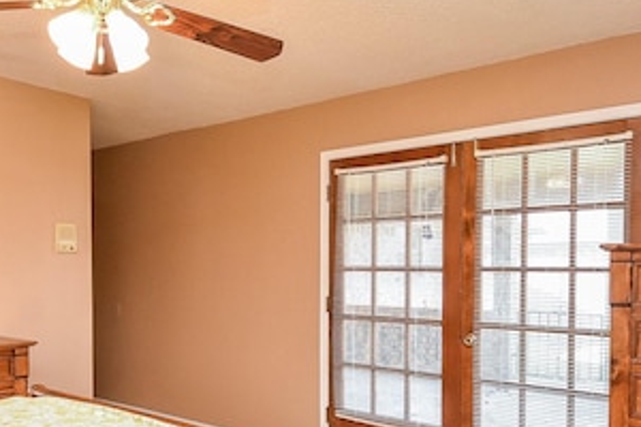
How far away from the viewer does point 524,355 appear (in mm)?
3567

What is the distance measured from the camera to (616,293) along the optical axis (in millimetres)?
2830

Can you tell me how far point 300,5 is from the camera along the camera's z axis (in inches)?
116

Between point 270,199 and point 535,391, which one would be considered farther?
point 270,199

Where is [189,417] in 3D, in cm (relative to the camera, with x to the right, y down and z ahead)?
(-109, 169, 503)

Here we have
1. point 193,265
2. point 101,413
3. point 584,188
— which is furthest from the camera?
point 193,265

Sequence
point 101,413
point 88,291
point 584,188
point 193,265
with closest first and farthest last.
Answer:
point 101,413, point 584,188, point 88,291, point 193,265

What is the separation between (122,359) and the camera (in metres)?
5.59

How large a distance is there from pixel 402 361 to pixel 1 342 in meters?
2.39

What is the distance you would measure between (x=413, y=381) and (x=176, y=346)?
2155 millimetres

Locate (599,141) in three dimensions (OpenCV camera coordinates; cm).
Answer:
(138, -33, 344)

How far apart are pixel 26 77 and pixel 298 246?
6.74 feet

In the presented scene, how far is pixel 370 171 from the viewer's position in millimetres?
4232

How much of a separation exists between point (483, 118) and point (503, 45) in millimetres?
429

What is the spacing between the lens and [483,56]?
370cm

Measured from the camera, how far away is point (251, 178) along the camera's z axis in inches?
189

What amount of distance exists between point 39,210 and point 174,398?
205 centimetres

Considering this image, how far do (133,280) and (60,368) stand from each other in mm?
1643

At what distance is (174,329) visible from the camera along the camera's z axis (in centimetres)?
520

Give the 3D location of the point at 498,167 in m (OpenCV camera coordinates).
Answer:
(0.97, -0.23, 3.75)

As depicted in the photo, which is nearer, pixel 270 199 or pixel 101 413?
pixel 101 413

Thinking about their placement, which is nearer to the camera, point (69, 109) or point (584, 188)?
point (584, 188)

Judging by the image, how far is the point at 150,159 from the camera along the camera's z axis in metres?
5.52
